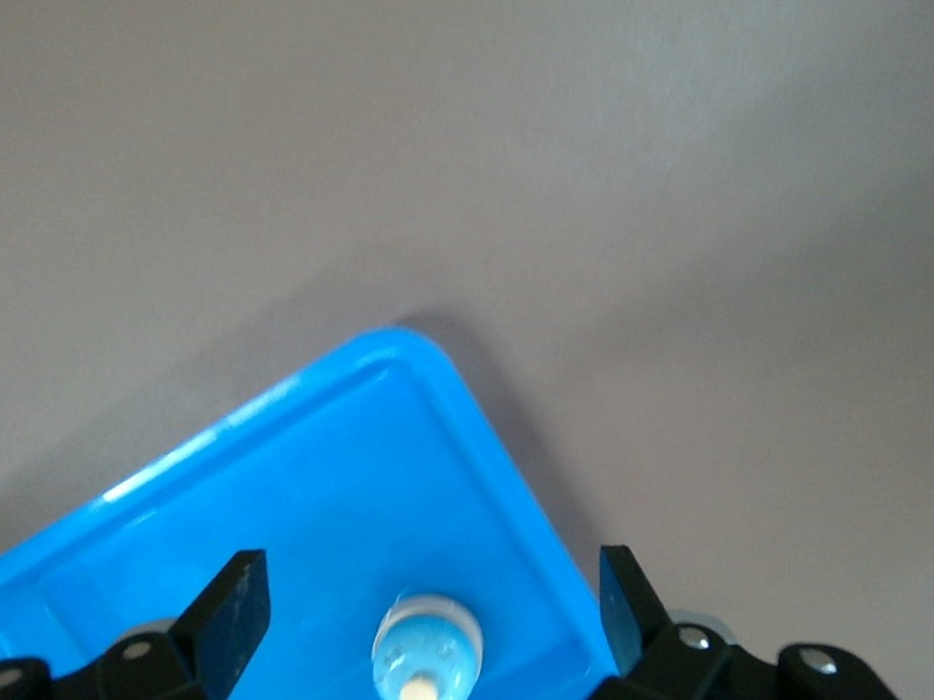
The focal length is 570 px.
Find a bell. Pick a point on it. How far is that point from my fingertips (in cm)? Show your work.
Where the fingertips would meet: pixel (433, 557), depth ≈ 16.4 cm
Bell: pixel (425, 651), depth ≈ 30.5 cm
Forward = object depth - fingertip depth = 30.5 - 16.4 = 14.1 cm
Right of the fingertips ≈ -1.4 cm
Down from the fingertips ≈ 10.3 cm
Total distance = √(forward² + right² + down²) = √(14.1² + (-1.4)² + 10.3²) = 17.5 cm
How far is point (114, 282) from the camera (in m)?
0.32
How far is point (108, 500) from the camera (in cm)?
29.9
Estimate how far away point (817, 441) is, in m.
0.30
